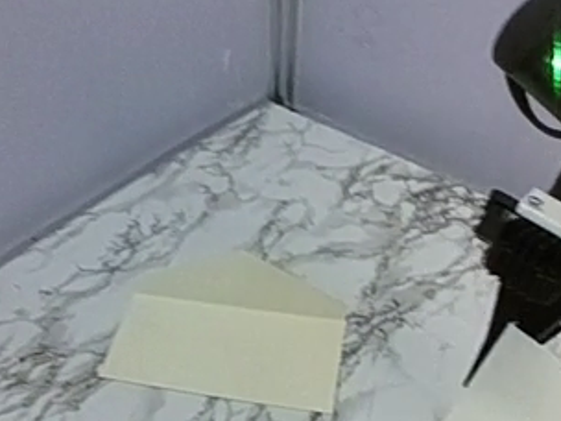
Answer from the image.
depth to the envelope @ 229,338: 0.594 m.
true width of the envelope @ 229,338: 0.220 m.
